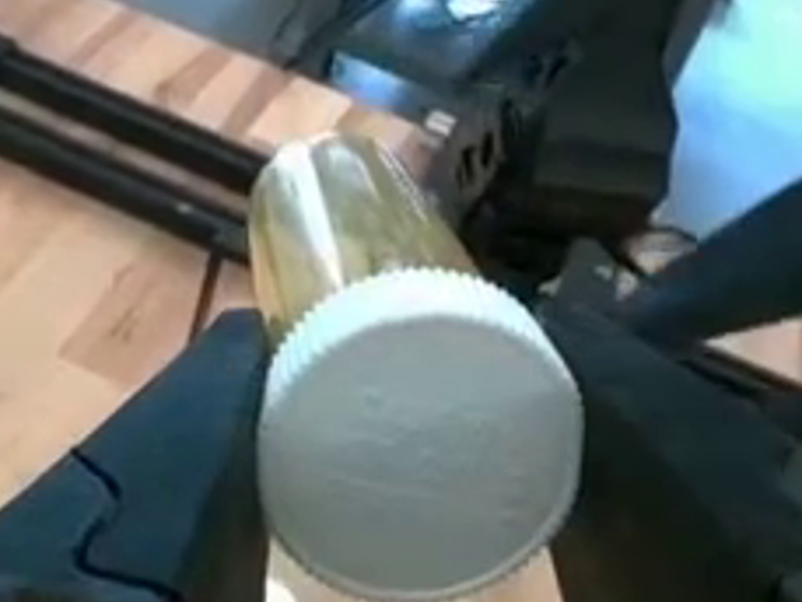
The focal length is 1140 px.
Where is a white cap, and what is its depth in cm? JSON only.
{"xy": [422, 411], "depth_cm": 8.7}
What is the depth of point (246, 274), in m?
0.617
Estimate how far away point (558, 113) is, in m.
0.335
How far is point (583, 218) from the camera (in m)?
0.340
